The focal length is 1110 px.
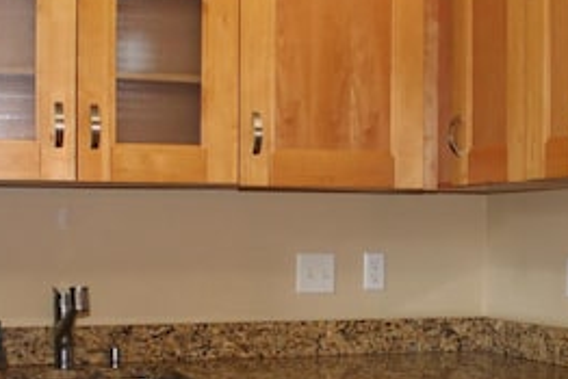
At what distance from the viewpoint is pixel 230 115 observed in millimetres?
2797

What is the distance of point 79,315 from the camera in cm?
296

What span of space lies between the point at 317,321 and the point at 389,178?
1.67ft

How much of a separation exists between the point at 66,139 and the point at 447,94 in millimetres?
988

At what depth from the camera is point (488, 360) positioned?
3054mm

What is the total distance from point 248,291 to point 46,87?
0.83 meters

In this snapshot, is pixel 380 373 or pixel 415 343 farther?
pixel 415 343

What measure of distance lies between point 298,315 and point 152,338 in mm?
427

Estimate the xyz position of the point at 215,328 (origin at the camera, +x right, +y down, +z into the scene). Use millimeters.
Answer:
(-188, 384, 3052)

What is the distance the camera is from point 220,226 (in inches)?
123

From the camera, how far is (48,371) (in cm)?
286

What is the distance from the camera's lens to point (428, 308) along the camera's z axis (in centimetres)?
331

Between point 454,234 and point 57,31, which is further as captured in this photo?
point 454,234

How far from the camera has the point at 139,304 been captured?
9.92 feet

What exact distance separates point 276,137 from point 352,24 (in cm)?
36

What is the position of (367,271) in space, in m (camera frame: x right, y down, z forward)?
(0.25, 0.24, 3.25)

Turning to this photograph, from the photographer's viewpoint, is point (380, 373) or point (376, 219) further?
point (376, 219)

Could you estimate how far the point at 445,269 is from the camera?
131 inches

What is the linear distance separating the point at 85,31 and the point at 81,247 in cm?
61

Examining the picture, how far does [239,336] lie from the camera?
10.1ft

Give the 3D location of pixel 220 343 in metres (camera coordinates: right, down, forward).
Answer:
(-0.18, 0.43, 3.06)
